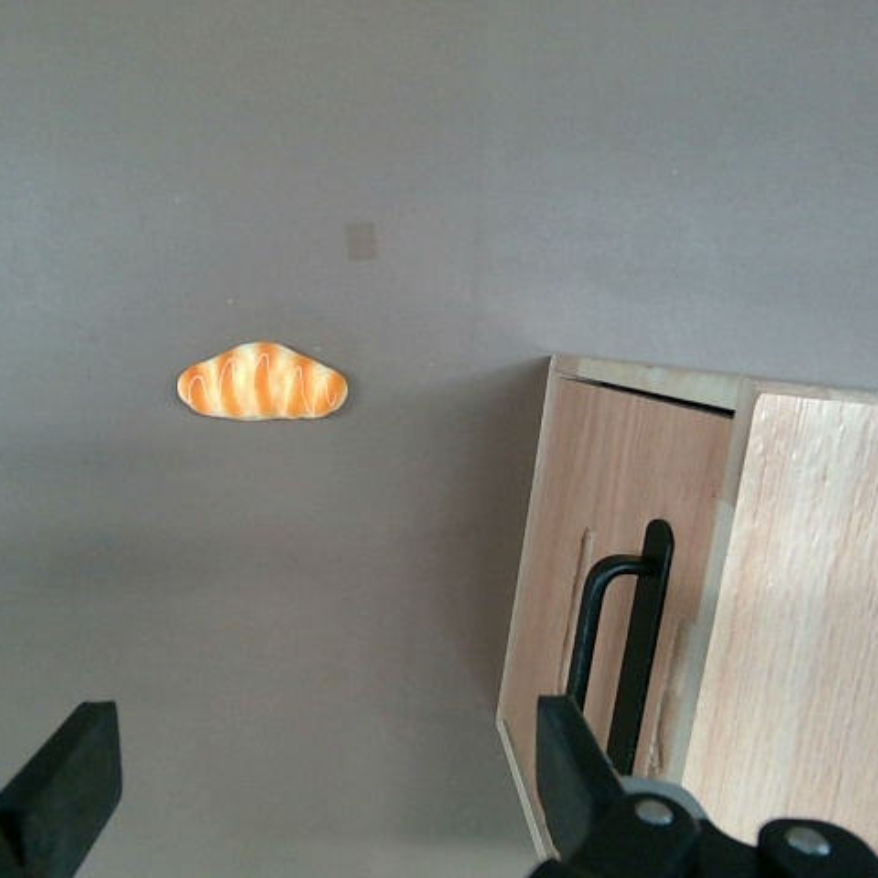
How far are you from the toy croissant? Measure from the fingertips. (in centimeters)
42.1 cm.
